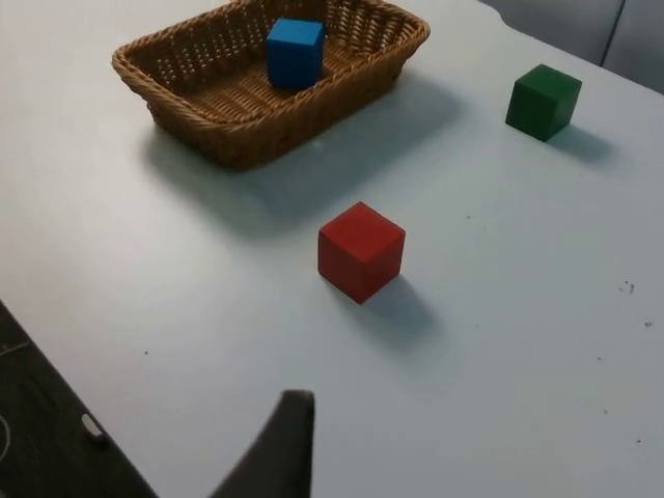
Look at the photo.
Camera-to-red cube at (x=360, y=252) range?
47cm from the camera.

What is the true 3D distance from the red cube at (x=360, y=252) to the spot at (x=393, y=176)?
Close to 16cm.

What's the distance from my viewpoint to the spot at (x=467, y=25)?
Somewhere near 82cm.

